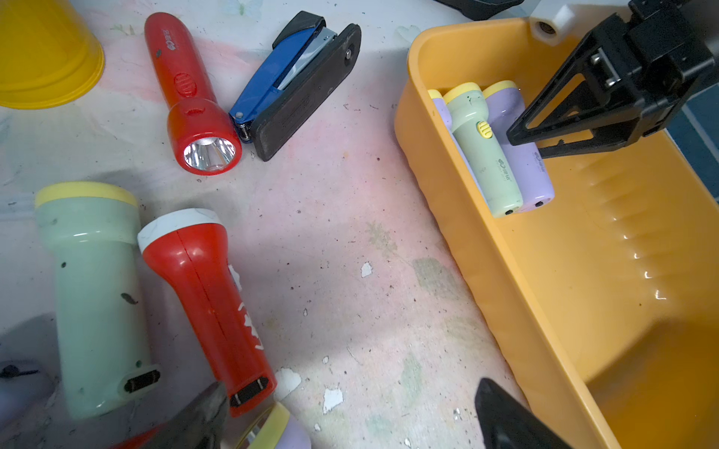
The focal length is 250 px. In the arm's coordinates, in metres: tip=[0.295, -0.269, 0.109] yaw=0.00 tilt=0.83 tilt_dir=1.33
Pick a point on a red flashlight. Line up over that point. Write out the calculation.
Red flashlight: pixel (209, 303)
Spot straight below the gripper: (317, 358)
Offset right in the picture ≈ -0.069 m
Offset up in the picture ≈ 0.032 m
Picture right, in the arm's axes = (cos(yaw), sin(yaw)) = (cos(0.00), sin(0.00)) = (1.000, 0.000)
Picture up, in the arm's axes = (-sin(yaw), cos(yaw)) = (0.000, 1.000)
Move = offset right × picture right + offset up × picture up = -0.069 × (1.000, 0.000) + 0.032 × (0.000, 1.000) = (-0.069, 0.032) m
Goal = tip + move = (0.295, -0.269) + (-0.069, 0.032) = (0.226, -0.237) m
Length of the move = √((-0.069)² + 0.032²) = 0.076 m
Lined up before moving (within 0.02 m)? 0.076 ≥ 0.02, so no
